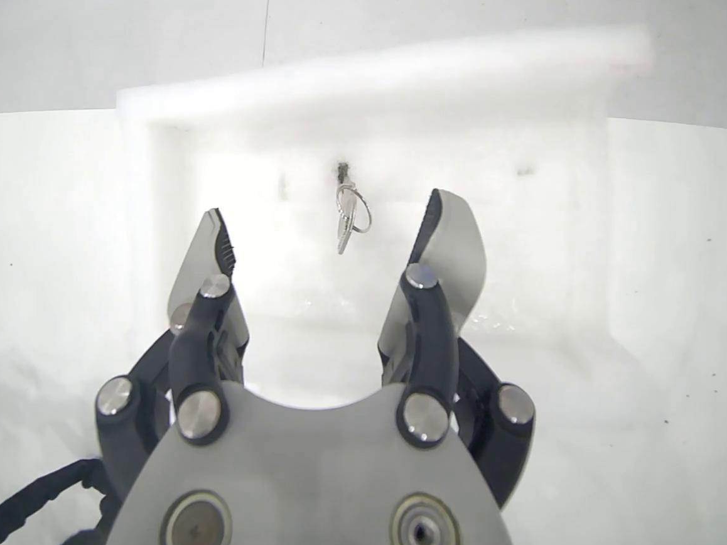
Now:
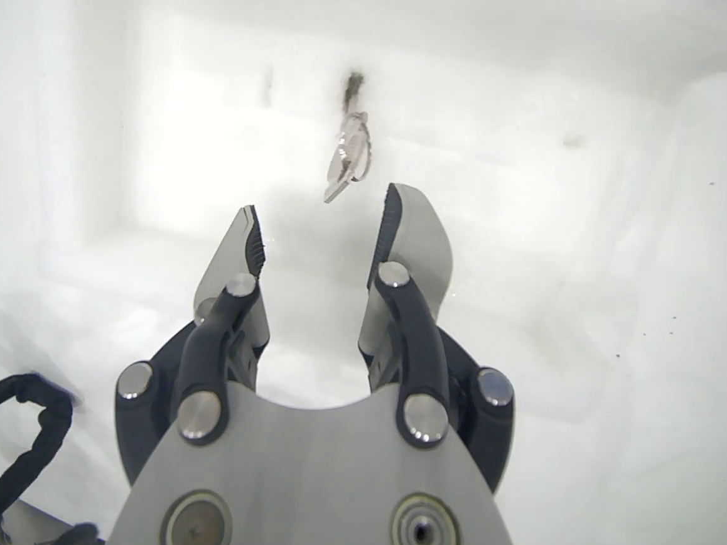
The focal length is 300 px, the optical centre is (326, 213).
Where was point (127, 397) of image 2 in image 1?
on the gripper
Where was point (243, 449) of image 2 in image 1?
on the gripper
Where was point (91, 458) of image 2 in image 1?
out of view
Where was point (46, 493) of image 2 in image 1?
out of view
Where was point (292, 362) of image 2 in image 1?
hidden
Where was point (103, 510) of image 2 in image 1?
out of view
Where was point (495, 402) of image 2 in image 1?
on the gripper
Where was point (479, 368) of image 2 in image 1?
on the gripper
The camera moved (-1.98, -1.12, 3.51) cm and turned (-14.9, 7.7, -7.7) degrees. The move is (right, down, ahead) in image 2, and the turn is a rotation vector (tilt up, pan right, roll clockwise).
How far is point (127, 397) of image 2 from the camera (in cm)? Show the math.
Same point in image 1: it moves with the camera, so can't triangulate
Depth by eye: about 6.4 cm
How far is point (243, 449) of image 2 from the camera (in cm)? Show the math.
Same point in image 1: it moves with the camera, so can't triangulate
Depth by eye: about 5.3 cm
